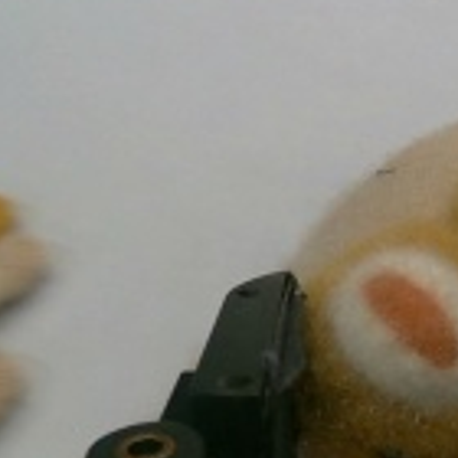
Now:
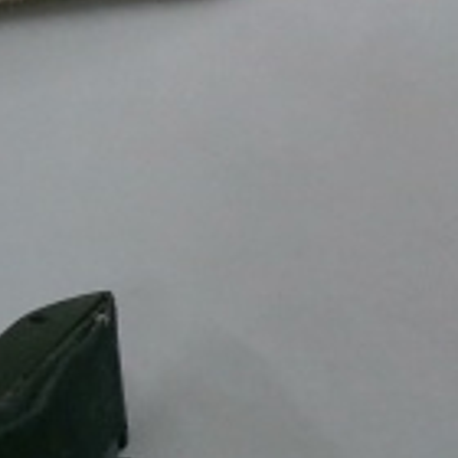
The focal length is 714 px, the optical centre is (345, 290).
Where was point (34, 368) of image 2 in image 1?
on the gripper
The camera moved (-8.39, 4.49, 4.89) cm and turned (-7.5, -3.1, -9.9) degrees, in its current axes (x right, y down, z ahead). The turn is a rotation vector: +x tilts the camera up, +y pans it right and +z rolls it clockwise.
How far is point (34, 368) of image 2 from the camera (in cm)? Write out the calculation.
Match in image 1: it moves with the camera, so can't triangulate
Depth by eye ≈ 6.9 cm
